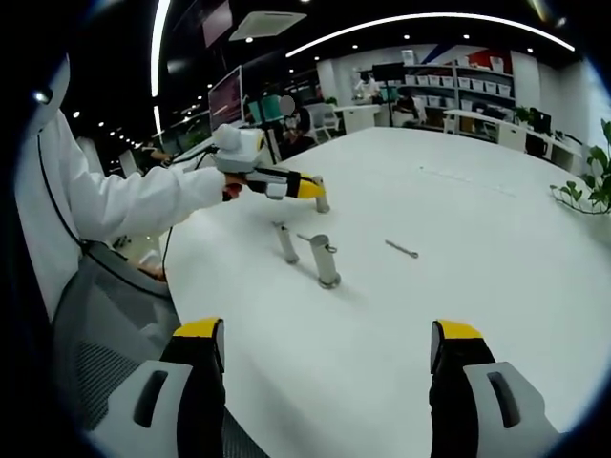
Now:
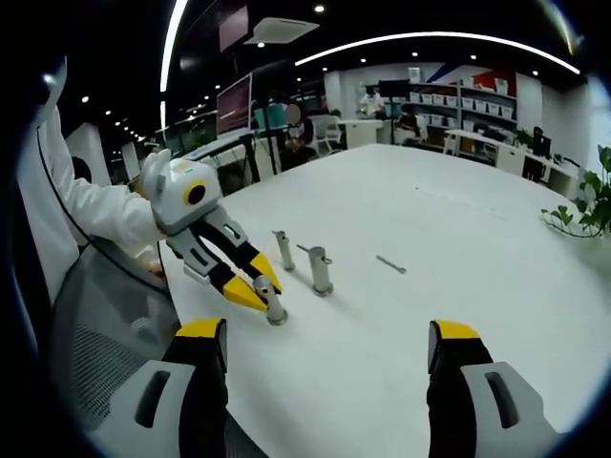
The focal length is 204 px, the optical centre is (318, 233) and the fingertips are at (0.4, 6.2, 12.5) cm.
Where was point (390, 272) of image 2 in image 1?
[402, 257]
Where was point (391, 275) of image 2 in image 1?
[402, 261]
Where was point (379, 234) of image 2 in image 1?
[386, 217]
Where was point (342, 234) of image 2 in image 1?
[347, 220]
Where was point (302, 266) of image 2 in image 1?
[305, 257]
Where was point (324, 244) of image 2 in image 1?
[326, 232]
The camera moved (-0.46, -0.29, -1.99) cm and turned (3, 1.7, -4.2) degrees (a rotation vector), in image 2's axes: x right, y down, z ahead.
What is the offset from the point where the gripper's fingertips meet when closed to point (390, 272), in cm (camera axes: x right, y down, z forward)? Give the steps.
Match in image 1: (402, 257)
Lens distortion: small
With the camera's turn undone = (402, 257) rotated by (-3, -1.7, 4.2) degrees = (393, 273)
Disparity in x = 393 − 390 = 3 px, too small to triangulate
Depth ≈ 26.6 cm
Right of the camera ≈ 10.1 cm
Down from the camera ≈ 5.3 cm
Offset = (right, down, depth) − fingertips = (10.1, 5.3, 26.6) − (0.4, 6.2, 12.5) = (9.7, -0.9, 14.1) cm
Between the fingers? no
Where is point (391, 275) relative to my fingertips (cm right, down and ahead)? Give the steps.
Match in image 1: (402, 261)
Lens distortion: small
With the camera's turn undone = (402, 261) rotated by (-3, -1.7, 4.2) degrees = (393, 277)
Disparity in x = 393 − 391 = 2 px, too small to triangulate
Depth ≈ 26.1 cm
Right of the camera ≈ 10.0 cm
Down from the camera ≈ 5.7 cm
Offset = (right, down, depth) − fingertips = (10.0, 5.7, 26.1) − (0.4, 6.2, 12.5) = (9.6, -0.5, 13.6) cm
Between the fingers? no
